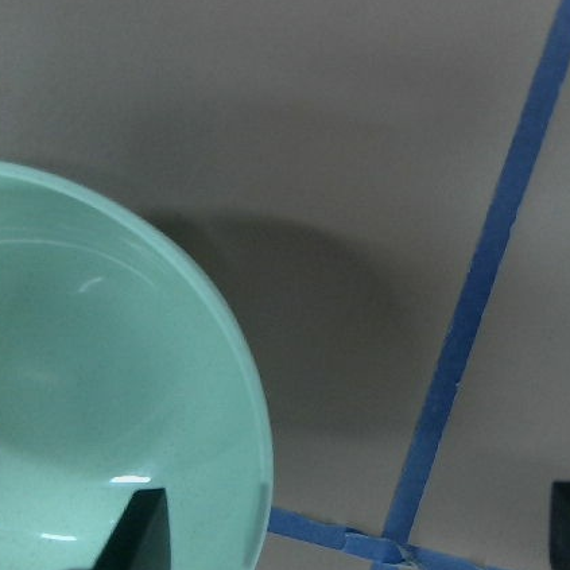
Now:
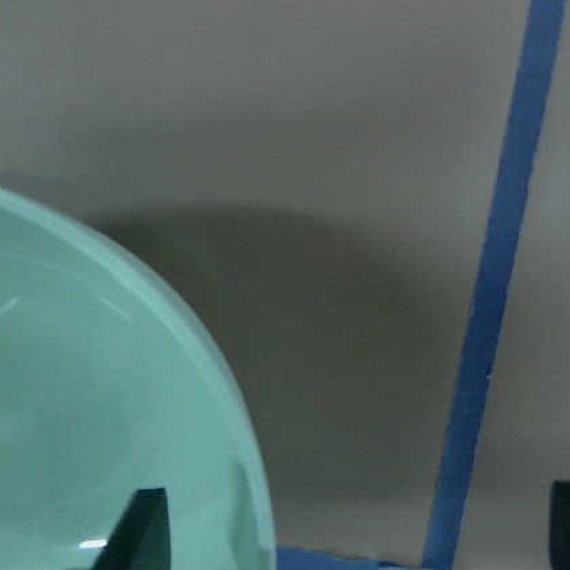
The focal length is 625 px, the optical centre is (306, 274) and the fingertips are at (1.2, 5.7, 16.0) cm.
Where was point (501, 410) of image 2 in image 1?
[468, 410]
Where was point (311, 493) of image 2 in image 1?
[294, 463]
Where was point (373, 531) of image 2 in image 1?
[345, 502]
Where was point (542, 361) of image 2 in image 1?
[510, 369]
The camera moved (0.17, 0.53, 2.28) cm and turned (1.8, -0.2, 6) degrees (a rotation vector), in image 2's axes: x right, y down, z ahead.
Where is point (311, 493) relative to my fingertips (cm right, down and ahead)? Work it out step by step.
Same point in image 1: (294, 463)
Lens distortion: small
Corrected for the turn = (294, 463) rotated by (-1.8, 0.2, -6) degrees = (317, 485)
Shift in y = 485 - 493 = -8 px, too small to triangulate
Estimated depth ≈ 18.9 cm
Right of the camera = (x - centre x) · depth / focal length = (311 - 306) · 18.9 / 625 = 0.2 cm
Down from the camera = (y - centre y) · depth / focal length = (493 - 274) · 18.9 / 625 = 6.6 cm
From the fingertips = (right, down, depth) - fingertips = (0.2, 6.6, 18.9) - (1.2, 5.7, 16.0) = (-1.0, 0.9, 2.9) cm
Between the fingers? no
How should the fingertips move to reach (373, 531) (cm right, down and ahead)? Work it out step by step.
Same point in image 1: (345, 502)
Lens distortion: small, but the parallax is too slight for a reliable depth
Estimated depth ≈ 19.1 cm
Right of the camera = (x - centre x) · depth / focal length = (373 - 306) · 19.1 / 625 = 2.0 cm
Down from the camera = (y - centre y) · depth / focal length = (531 - 274) · 19.1 / 625 = 7.9 cm
From the fingertips = (right, down, depth) - fingertips = (2.0, 7.9, 19.1) - (1.2, 5.7, 16.0) = (0.8, 2.2, 3.1) cm
Between the fingers? no
